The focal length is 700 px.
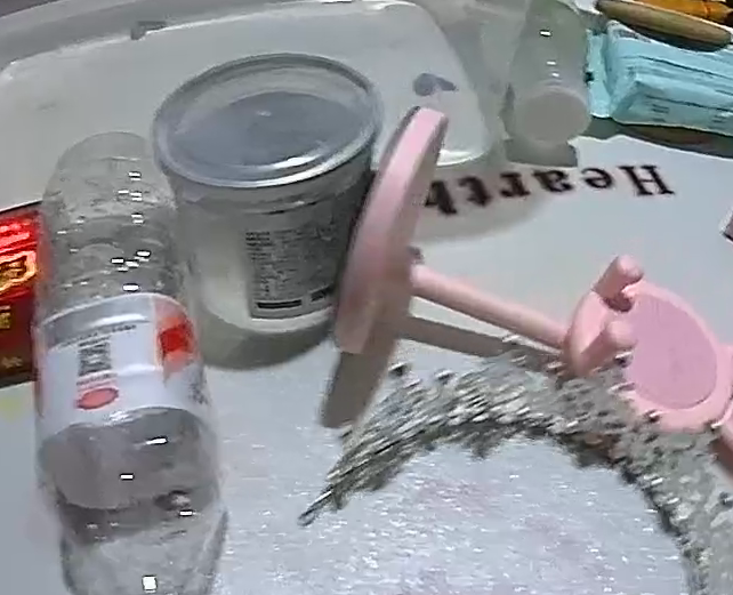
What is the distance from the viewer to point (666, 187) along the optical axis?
0.366 m

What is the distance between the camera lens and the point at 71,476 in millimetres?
216

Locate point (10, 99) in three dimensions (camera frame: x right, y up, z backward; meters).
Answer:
(-0.164, 0.097, -0.287)

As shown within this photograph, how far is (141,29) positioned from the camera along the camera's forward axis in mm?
273

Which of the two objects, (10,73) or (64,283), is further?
(10,73)

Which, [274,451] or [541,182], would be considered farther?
[541,182]

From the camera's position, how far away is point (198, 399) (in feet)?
0.733

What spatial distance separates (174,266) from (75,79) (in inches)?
4.27

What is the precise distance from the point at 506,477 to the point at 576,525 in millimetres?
32

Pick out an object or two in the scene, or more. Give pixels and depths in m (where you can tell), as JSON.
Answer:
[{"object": "lidded tub", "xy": [270, 176], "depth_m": 0.239}, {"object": "silver tiara", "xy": [544, 431], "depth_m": 0.266}, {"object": "pink bunny phone stand", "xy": [573, 335], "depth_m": 0.264}, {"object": "clear water bottle", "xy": [121, 361]}, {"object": "teal packet", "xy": [678, 77], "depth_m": 0.376}]

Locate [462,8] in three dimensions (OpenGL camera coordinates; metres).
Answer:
(0.040, 0.135, -0.303)

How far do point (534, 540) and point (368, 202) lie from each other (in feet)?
0.435

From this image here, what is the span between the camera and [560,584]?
0.225 metres

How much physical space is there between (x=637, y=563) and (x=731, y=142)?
0.976ft

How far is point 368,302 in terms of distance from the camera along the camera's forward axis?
0.771 feet

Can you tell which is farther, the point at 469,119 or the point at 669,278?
the point at 469,119

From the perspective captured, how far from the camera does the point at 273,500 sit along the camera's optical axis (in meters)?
0.248

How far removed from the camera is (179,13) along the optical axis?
0.271 meters
